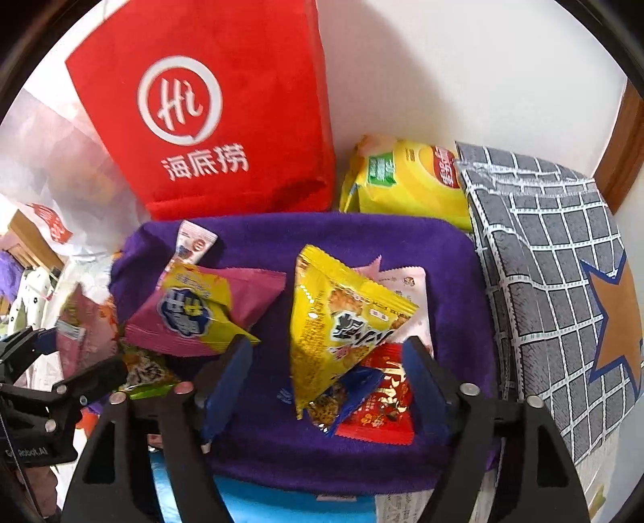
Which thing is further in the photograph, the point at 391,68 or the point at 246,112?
the point at 391,68

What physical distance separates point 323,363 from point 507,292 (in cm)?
13.2

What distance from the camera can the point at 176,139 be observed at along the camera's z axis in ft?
0.534

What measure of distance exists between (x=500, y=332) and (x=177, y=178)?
32.7cm

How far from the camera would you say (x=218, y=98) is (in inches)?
5.27

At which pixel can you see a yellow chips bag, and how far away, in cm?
(407, 181), 21.7 cm

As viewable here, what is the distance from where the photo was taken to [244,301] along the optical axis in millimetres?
173

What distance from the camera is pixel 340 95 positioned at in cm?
22.6

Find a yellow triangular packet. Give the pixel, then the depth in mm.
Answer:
(333, 322), 120 mm

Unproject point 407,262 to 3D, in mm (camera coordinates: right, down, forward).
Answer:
(68, -9, 203)

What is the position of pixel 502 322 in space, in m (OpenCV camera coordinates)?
(0.142, 0.040, 0.162)

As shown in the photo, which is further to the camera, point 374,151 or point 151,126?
point 374,151

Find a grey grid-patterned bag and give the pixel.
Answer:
(543,262)

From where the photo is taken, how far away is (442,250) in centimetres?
19.0

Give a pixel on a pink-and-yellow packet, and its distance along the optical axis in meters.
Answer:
[201, 309], 0.142 meters

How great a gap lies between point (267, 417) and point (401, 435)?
9.4cm

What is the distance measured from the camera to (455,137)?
0.245 m

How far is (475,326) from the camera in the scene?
15.0 cm

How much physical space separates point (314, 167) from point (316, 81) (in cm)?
7.5

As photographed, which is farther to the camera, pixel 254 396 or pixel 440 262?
pixel 440 262

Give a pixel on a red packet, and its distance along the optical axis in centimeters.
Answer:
(382,398), 14.0 centimeters

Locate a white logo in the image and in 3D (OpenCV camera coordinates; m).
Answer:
[216,101], at (-0.081, -0.127, 0.136)

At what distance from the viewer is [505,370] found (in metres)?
0.140
